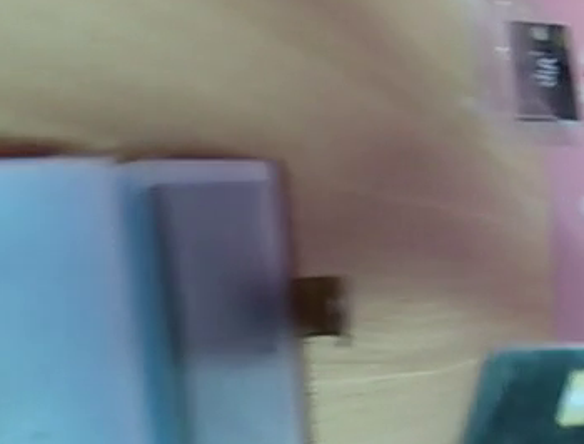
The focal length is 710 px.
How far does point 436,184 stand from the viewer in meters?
0.390

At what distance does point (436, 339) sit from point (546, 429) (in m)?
0.252

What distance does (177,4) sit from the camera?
213mm

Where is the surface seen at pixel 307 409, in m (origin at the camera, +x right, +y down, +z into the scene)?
(0.006, 0.062, 0.232)

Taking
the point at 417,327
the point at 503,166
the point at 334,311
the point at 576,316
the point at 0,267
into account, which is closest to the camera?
the point at 0,267

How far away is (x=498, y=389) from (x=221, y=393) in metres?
0.096

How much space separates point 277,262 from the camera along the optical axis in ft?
0.727

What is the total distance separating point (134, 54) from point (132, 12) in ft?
0.044

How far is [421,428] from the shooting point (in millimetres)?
345

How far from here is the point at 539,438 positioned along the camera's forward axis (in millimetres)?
120

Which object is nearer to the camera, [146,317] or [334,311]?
[146,317]

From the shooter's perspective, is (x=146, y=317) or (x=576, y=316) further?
(x=576, y=316)

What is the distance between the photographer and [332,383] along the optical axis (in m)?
0.269

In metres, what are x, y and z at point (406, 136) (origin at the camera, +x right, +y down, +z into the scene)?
(0.060, -0.045, 0.358)

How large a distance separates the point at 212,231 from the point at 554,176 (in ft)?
2.145

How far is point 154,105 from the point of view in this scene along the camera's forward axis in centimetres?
19.8

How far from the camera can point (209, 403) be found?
0.186m

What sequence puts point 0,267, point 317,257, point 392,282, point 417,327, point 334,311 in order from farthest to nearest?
point 417,327 > point 392,282 > point 317,257 > point 334,311 > point 0,267

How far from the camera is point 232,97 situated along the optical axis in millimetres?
231

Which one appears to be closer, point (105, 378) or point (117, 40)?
point (105, 378)

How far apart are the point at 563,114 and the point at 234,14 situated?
14.03 inches

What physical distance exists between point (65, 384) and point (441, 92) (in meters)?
0.329

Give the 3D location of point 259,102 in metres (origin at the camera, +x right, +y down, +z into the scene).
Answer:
(-0.010, -0.042, 0.245)
